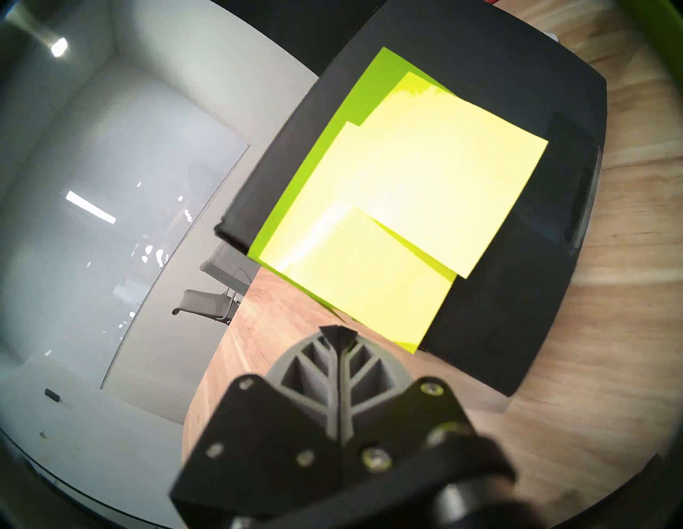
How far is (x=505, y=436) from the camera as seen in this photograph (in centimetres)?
11.1

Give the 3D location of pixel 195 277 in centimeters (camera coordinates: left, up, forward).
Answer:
(136.1, -14.1, 236.8)

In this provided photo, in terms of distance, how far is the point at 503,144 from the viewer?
109 millimetres

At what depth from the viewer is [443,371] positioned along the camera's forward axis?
160 mm

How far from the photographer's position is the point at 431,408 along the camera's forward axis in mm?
64

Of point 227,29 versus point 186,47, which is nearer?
point 227,29

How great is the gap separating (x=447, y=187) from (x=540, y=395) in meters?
0.110

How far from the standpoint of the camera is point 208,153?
2.422m

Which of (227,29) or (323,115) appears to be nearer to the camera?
(323,115)

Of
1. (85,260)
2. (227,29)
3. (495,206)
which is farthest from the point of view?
(85,260)

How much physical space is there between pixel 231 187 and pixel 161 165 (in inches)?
26.98

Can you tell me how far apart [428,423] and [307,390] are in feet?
0.146

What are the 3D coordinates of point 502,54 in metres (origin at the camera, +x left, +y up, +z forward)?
(-0.095, 0.121, 0.124)

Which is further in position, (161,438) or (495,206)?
(161,438)

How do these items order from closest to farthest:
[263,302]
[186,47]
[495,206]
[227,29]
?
[495,206], [263,302], [227,29], [186,47]

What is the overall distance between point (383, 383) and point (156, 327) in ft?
9.057

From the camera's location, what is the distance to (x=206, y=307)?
1618 mm

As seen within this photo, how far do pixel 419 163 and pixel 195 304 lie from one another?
179.7 cm

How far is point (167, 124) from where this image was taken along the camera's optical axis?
2.238m

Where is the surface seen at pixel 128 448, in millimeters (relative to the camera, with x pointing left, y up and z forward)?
(1484, -1310, 1421)

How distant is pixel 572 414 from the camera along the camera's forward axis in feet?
0.300

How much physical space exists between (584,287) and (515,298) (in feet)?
0.143

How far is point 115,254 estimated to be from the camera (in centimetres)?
204.8
